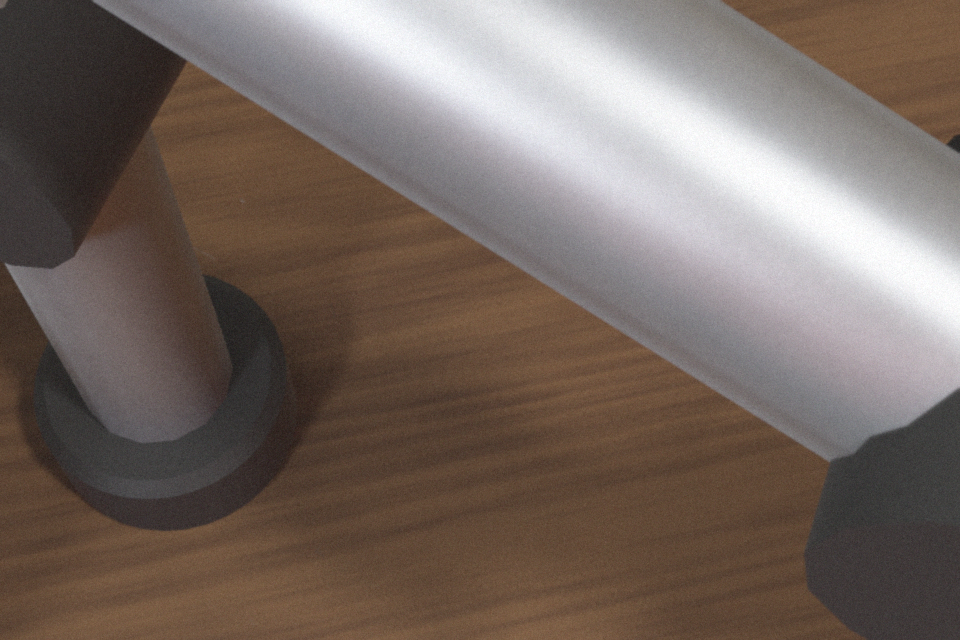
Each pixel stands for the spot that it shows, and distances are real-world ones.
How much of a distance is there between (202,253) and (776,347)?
1.111ft

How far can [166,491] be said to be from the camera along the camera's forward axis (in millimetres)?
422

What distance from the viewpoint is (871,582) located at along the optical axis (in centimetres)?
19.2

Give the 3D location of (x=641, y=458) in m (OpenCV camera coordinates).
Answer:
(0.050, 0.043, 0.461)

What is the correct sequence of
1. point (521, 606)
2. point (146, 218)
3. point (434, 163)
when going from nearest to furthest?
point (434, 163)
point (146, 218)
point (521, 606)

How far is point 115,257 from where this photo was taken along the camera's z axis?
33.9 centimetres

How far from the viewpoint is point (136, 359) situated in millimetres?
379

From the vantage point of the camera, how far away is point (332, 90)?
0.595 ft

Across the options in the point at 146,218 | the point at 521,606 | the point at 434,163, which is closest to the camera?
the point at 434,163

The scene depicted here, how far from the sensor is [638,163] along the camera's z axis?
17.6 centimetres

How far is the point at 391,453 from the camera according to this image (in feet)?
1.515

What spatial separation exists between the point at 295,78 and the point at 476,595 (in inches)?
11.09

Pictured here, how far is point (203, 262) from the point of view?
0.493 meters

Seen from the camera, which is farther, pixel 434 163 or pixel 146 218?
pixel 146 218

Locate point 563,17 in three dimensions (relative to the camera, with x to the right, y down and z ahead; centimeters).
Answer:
(1.0, -3.5, 17.5)

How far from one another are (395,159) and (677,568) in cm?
28.4

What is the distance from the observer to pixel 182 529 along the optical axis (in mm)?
446

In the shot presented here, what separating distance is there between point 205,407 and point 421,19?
0.265 metres

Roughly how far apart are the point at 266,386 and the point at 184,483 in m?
0.036

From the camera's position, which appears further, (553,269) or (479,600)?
(479,600)

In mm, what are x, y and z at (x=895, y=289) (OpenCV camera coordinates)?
(49, -4, 177)

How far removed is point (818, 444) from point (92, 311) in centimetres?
21.1
